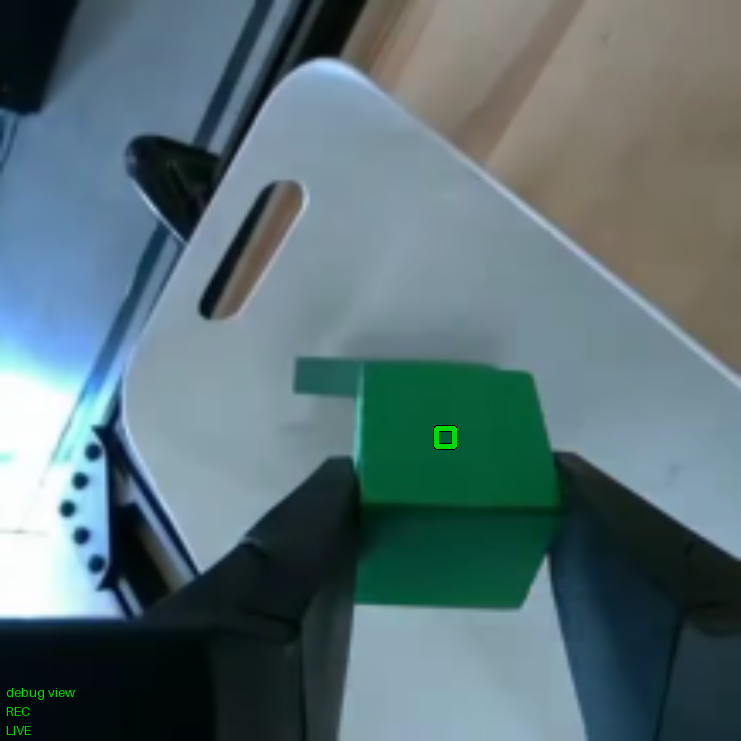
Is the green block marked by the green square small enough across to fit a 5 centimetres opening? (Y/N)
Y
